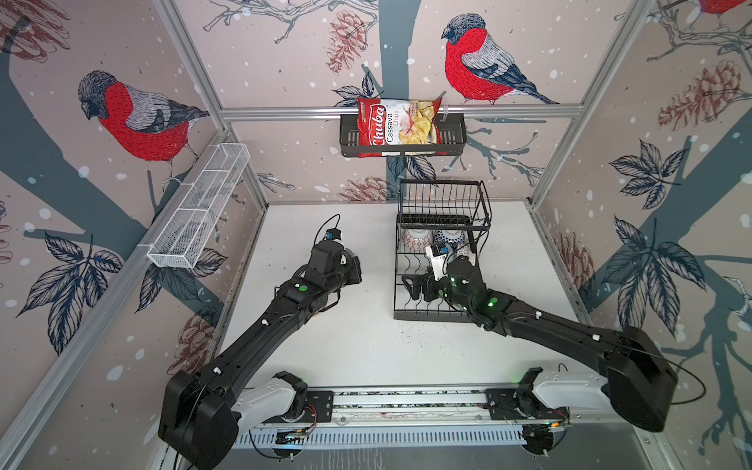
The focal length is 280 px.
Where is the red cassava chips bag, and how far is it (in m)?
(380, 122), 0.883 m
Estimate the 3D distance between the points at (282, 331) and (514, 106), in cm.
95.7
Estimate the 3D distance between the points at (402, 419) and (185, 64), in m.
1.136
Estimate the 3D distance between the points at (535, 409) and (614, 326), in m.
0.415
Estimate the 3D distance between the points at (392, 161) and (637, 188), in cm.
75.8
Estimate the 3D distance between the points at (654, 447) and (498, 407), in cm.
37.1
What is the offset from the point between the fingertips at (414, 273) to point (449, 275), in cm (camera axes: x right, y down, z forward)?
5.5, -3.0, -19.6
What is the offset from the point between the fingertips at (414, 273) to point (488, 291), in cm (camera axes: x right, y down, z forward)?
15.1, 1.2, -16.5
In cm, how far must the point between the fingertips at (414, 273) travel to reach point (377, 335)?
23.0
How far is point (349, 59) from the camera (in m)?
0.854
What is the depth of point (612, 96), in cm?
87.7
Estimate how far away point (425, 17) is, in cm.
77.7
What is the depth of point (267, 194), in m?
1.237
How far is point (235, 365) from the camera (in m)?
0.435
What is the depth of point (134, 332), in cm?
64.5
